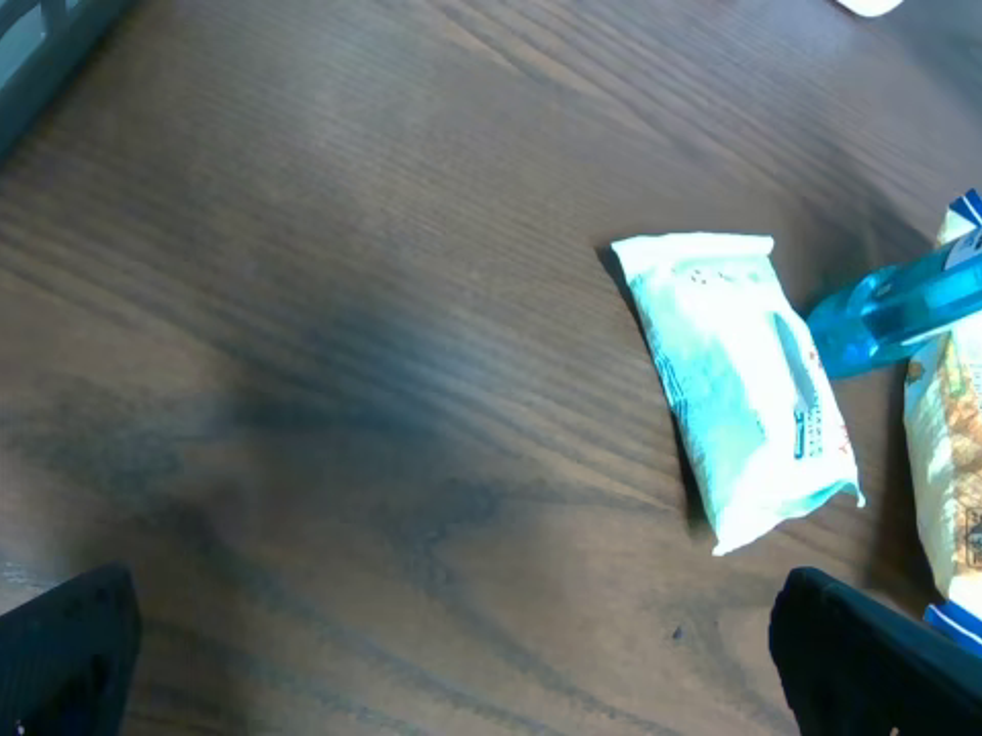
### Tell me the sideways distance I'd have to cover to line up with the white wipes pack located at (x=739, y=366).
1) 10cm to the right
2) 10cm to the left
1

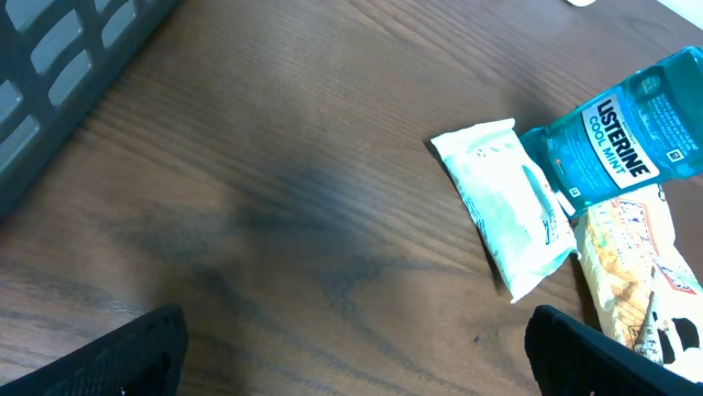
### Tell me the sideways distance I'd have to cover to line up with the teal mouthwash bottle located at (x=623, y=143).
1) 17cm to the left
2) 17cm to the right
2

